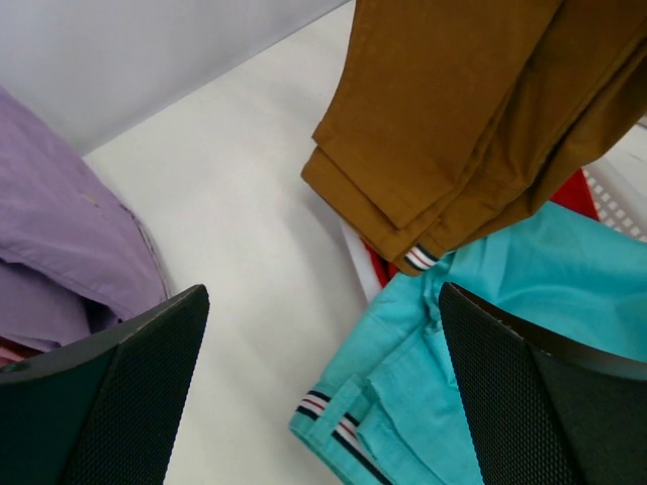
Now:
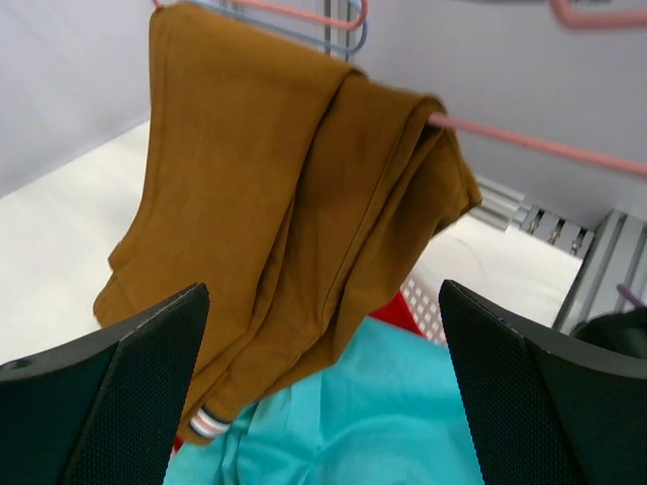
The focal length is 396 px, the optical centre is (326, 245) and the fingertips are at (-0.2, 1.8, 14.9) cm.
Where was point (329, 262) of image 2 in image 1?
[552, 119]
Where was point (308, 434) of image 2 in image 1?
[492, 285]
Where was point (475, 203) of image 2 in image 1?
out of view
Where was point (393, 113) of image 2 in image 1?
out of view
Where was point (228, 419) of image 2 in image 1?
[437, 257]
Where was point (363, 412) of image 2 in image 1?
[538, 279]
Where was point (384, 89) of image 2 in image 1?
out of view
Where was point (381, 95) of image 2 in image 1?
out of view
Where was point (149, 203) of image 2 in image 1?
[349, 83]
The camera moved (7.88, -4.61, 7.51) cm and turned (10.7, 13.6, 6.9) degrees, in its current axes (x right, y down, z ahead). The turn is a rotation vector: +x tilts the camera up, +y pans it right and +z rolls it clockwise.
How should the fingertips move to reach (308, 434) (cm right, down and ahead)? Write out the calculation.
Match in image 1: (492, 285)
Lens distortion: small
With the camera's turn undone = (492, 285) rotated by (-10.7, -13.6, -6.9) degrees = (401, 342)
Parallax in x = 401 − 308 = 93 px
Pixels from centre = 401 − 326 = 75 px
Depth = (focal length × move right − pixels from centre × move ahead) ÷ parallax = (396 × 7.88 − 75 × 7.51) ÷ 93 = (3120.48 − 563.25) ÷ 93 = 2557.23 ÷ 93 = 27.5 cm
Right of the camera ≈ -1.3 cm
Down from the camera ≈ 13.3 cm
From the fingertips = (right, down, depth) − fingertips = (-1.3, 13.3, 27.5) − (-0.2, 1.8, 14.9) = (-1.1, 11.5, 12.6) cm
Between the fingers? no
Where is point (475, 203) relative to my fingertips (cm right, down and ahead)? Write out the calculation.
Match in image 1: out of view, so can't triangulate
Depth ≈ 19.0 cm
Right of the camera = (x − centre x) × depth ÷ focal length = (475 − 326) × 19.0 ÷ 396 = 7.1 cm
Down from the camera = (y − centre y) × depth ÷ focal length = (203 − 245) × 19.0 ÷ 396 = -2.0 cm
From the fingertips = (right, down, depth) − fingertips = (7.1, -2.0, 19.0) − (-0.2, 1.8, 14.9) = (7.3, -3.8, 4.1) cm
Between the fingers? no
